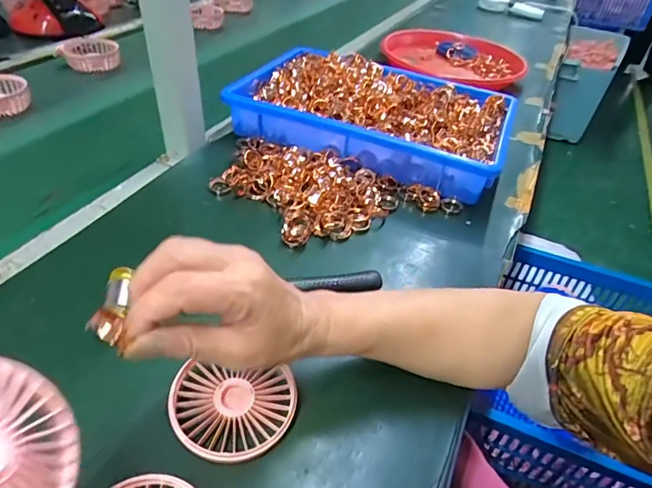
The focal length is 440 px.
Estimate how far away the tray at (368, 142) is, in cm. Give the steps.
Endpoints: (227, 85), (506, 154)
Physical size ≈ 40.9 cm
Size in pixels = √((506 - 227)² + (154 - 85)²) = 287 px
Distance from the camera = focal length × physical size / size in pixels = 440 × 40.9 / 287 = 62.7 cm
